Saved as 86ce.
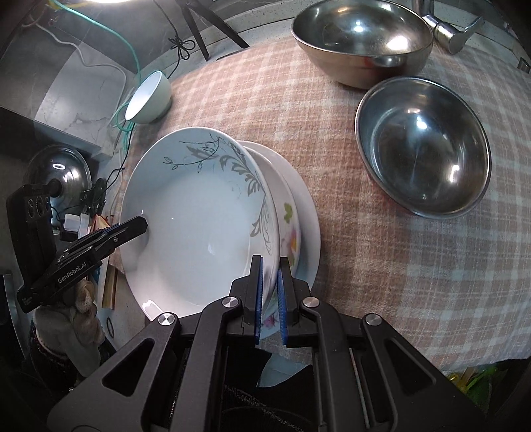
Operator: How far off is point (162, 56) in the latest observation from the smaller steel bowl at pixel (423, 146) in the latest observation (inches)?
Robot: 26.3
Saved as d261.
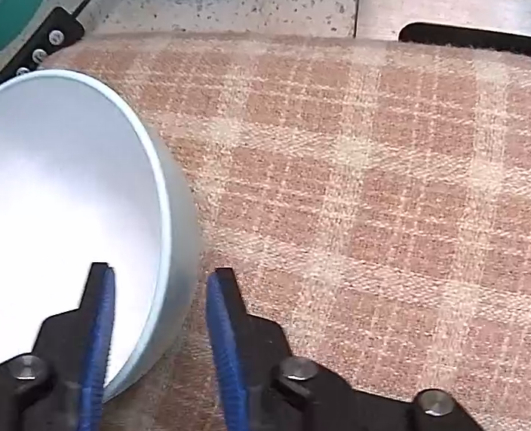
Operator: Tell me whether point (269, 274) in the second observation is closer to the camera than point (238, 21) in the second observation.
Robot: Yes
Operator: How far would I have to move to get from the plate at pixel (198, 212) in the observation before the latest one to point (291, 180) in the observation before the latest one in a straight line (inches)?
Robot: 3.3
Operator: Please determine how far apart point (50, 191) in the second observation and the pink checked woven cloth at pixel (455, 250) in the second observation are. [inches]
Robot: 5.5
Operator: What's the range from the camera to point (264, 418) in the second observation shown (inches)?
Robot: 3.0
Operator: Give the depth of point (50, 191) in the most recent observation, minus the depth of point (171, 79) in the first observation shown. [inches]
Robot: -10.8
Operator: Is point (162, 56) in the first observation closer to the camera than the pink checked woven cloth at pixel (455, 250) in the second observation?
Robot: No
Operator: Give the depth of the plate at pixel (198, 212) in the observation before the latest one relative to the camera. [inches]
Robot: 6.8
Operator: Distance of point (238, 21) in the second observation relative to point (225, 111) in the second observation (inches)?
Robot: 2.6
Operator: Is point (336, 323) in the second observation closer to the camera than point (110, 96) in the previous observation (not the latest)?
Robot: Yes
